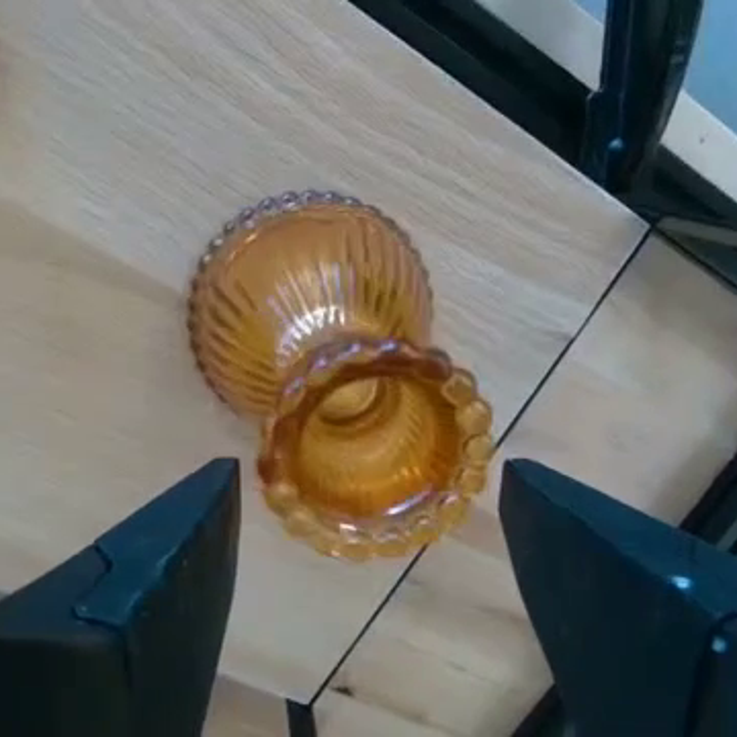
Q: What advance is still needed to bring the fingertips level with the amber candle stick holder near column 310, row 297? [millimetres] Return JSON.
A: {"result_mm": 43}
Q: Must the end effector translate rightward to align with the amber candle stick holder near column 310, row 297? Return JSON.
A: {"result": false}
